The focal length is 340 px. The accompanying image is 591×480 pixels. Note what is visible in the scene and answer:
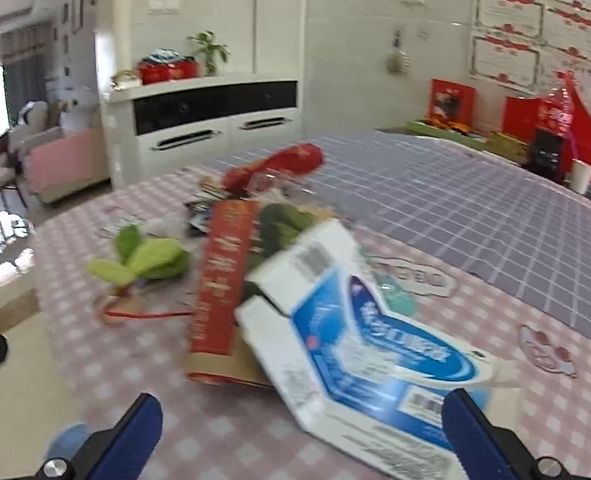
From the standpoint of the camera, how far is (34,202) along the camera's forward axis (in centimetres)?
253.1

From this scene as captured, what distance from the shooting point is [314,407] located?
0.173 metres

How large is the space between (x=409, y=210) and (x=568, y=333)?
25.9 cm

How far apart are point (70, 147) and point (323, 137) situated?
2410 millimetres

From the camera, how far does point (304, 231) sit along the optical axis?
0.261 meters

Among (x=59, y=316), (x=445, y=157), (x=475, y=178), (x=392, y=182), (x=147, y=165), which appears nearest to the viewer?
(x=59, y=316)

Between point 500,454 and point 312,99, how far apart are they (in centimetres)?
174.5

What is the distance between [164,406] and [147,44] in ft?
5.197

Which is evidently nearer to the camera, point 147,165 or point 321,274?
point 321,274

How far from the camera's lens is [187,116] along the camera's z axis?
1.240 meters

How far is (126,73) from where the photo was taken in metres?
1.107

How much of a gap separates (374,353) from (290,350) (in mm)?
71

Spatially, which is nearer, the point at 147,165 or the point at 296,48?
the point at 147,165

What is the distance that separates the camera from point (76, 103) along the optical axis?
340.6cm

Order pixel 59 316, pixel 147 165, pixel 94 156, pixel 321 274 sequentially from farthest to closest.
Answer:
pixel 94 156 > pixel 147 165 > pixel 59 316 > pixel 321 274

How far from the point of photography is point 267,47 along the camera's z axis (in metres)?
1.649

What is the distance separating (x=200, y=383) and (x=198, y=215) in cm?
23.5

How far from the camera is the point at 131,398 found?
0.177 meters

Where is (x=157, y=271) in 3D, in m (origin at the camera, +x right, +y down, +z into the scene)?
(-0.118, 0.023, 0.275)

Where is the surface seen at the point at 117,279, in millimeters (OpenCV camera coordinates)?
(-142, 27, 245)

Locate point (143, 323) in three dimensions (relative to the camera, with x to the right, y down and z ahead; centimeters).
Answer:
(-11.8, 6.1, 23.8)

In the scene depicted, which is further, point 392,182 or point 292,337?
point 392,182

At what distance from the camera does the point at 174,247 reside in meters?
0.295
